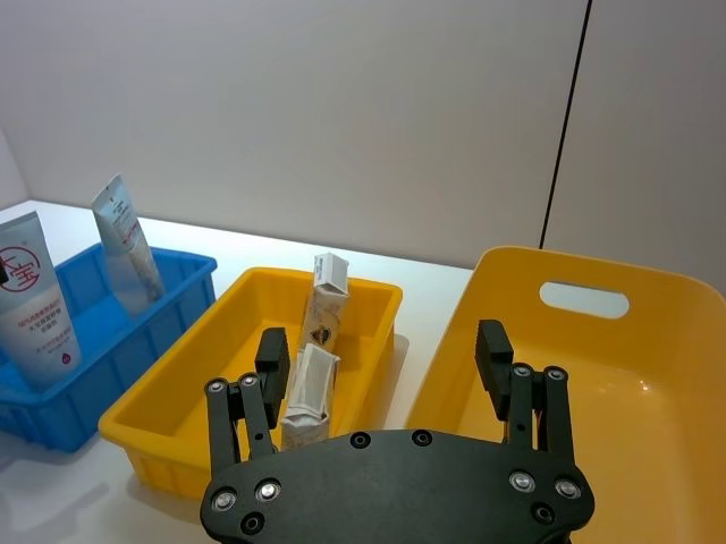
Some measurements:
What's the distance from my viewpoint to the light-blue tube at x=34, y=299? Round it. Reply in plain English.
About 37 cm.
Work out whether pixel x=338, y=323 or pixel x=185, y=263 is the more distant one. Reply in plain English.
Pixel x=185, y=263 is deeper.
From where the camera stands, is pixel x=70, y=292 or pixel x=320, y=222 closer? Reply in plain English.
Pixel x=70, y=292, it seems.
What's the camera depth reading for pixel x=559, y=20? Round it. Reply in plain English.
The depth is 46 cm.
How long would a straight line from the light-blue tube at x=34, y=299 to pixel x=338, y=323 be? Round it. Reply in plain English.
Best guess: 26 cm.
